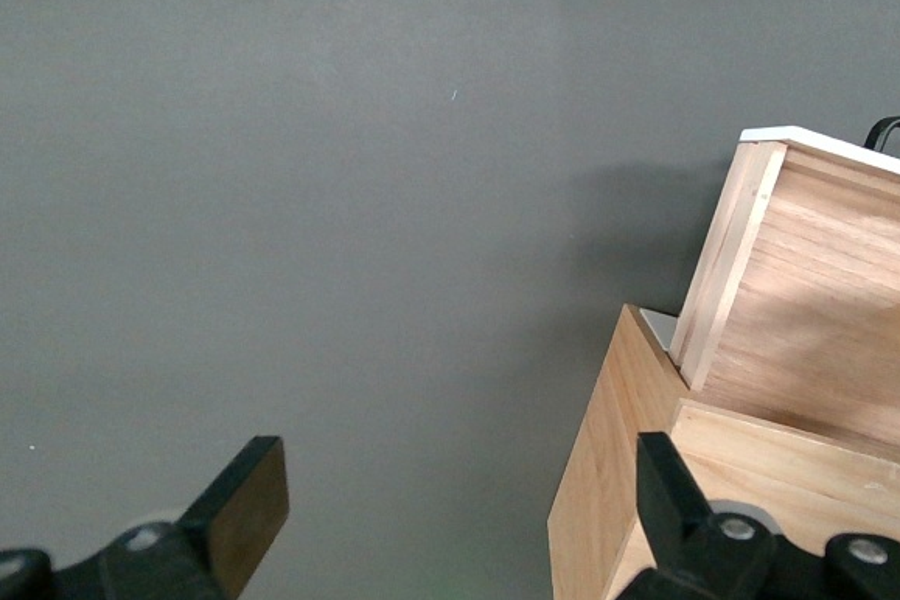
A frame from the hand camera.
* **forward gap from the jaw tips along the approach axis to the handle:** 25.0 cm
* **in-plane offset from the gripper's centerline to the handle:** 26.6 cm right, 11.9 cm up
